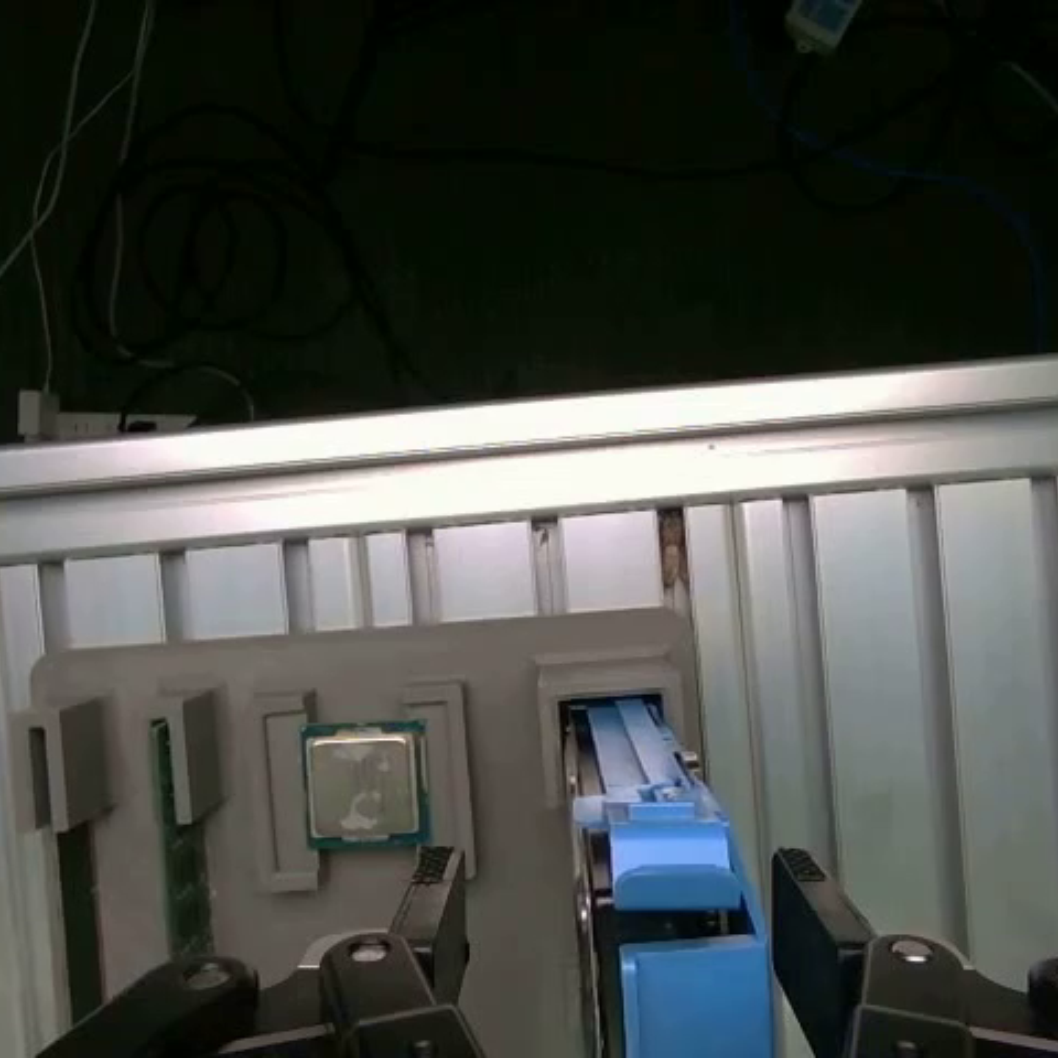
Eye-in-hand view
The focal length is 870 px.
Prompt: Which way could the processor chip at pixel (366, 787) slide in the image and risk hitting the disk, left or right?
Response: Right.

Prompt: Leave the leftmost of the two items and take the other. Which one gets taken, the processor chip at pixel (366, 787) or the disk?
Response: The disk.

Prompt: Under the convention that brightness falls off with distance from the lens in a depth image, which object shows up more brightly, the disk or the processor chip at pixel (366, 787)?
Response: The disk.

